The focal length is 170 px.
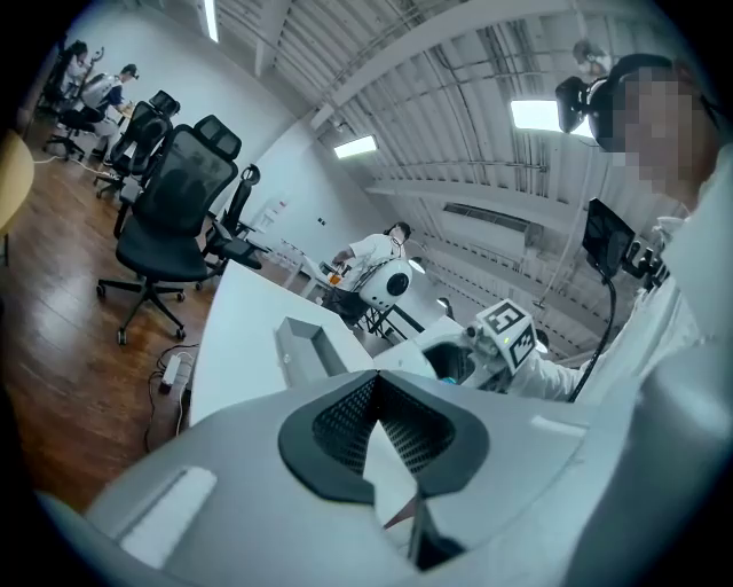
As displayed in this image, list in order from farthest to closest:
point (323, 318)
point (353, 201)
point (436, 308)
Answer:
point (436, 308)
point (353, 201)
point (323, 318)

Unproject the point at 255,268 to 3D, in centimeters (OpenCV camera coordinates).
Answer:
(-113.2, -22.4, 153.7)

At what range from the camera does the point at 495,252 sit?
2824 mm

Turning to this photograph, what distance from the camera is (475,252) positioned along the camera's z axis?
3.364 m

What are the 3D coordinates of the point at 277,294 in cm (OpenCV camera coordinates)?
(-35.8, 1.1, 62.8)

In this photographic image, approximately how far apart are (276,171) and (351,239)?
7.614ft

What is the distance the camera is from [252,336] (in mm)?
350

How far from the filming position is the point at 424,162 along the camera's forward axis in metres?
2.380

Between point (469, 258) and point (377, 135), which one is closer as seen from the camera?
point (377, 135)

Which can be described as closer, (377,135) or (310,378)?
(310,378)

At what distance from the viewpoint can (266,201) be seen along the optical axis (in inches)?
114.72

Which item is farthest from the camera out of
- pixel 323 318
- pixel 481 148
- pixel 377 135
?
pixel 377 135

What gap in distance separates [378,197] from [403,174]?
47.26 inches

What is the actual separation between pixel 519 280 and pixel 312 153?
16.291 ft

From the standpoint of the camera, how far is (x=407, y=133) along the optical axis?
205.0cm

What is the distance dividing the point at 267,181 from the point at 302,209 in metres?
0.925

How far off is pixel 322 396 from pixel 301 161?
4.218 metres

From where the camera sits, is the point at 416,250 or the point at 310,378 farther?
the point at 416,250

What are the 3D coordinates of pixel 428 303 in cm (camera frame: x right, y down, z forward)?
(174.0, 35.0, 489.3)

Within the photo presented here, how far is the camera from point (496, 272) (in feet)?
10.039

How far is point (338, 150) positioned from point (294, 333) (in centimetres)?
342.9

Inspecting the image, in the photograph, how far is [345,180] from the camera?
11.933 ft

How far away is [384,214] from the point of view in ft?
14.561
